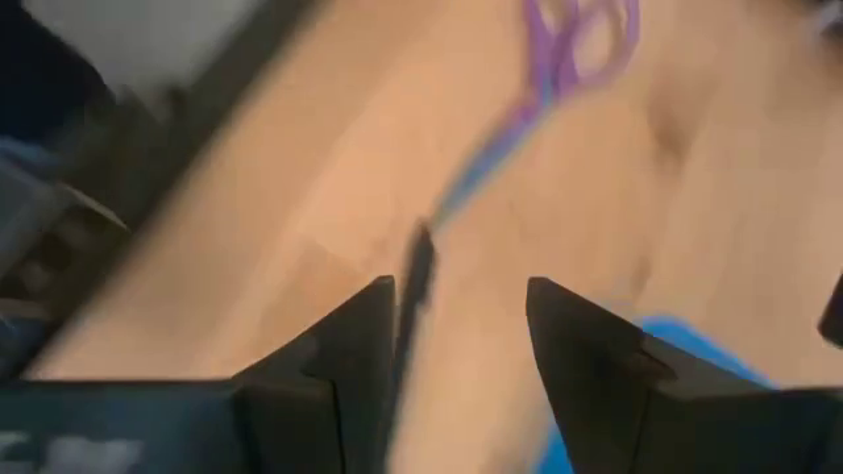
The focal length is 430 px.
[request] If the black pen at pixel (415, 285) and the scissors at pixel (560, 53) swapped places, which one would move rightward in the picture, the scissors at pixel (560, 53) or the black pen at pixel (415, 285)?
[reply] the black pen
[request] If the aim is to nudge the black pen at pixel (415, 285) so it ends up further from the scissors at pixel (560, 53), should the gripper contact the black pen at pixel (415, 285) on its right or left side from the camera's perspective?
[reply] right
